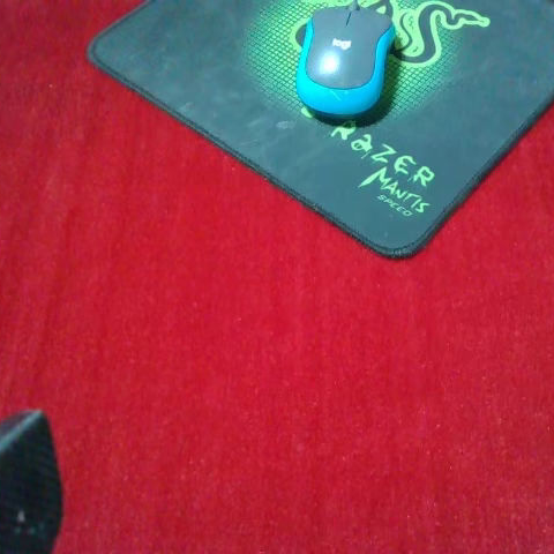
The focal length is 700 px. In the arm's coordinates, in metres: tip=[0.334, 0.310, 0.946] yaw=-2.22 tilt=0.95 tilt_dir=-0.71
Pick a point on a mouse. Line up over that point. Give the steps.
Mouse: pixel (350, 39)
Going straight down, the gripper lands: below the picture
Error right in the picture: about 0.032 m
Error up in the picture: about 0.309 m
Picture right, in the arm's axes = (cos(yaw), sin(yaw)) = (cos(-2.22), sin(-2.22)) = (-0.605, -0.797)
Picture up, in the arm's axes = (-sin(yaw), cos(yaw)) = (0.797, -0.605)
Move = error right * picture right + error up * picture up = 0.032 * (-0.605, -0.797) + 0.309 * (0.797, -0.605) = (0.227, -0.212) m
Goal = tip + move = (0.334, 0.310) + (0.227, -0.212) = (0.561, 0.098) m
Length of the move = sqrt(0.227^2 + (-0.212)^2) = 0.311 m
Lined up before moving (within 0.02 m)? 0.311 >= 0.02, so no
